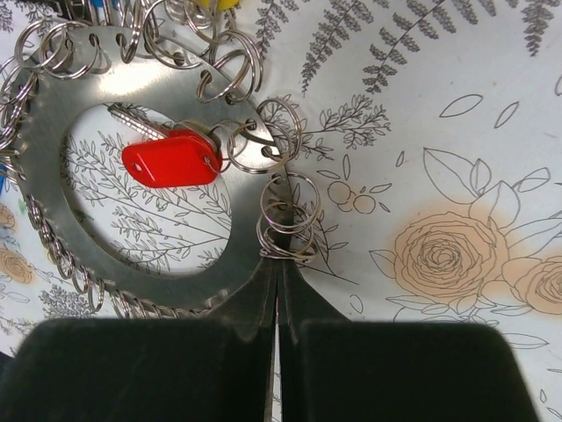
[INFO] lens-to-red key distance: 13.5 centimetres
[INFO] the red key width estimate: 2.3 centimetres
